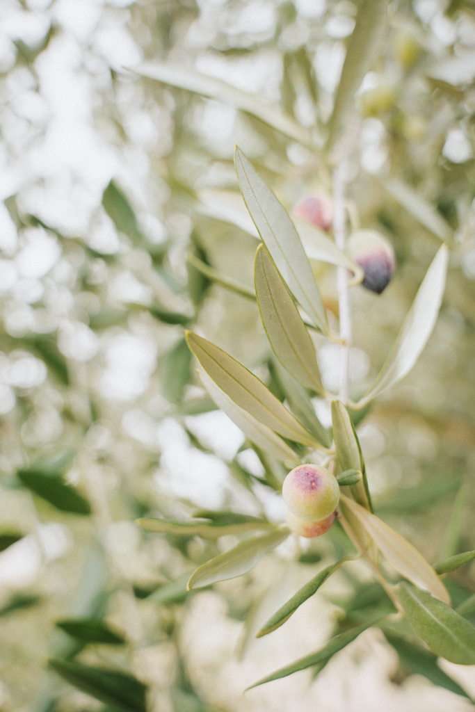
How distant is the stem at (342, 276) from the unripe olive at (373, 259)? 2.0 cm
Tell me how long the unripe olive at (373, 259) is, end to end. 2.0 cm
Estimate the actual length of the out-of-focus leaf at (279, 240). 5.2 cm
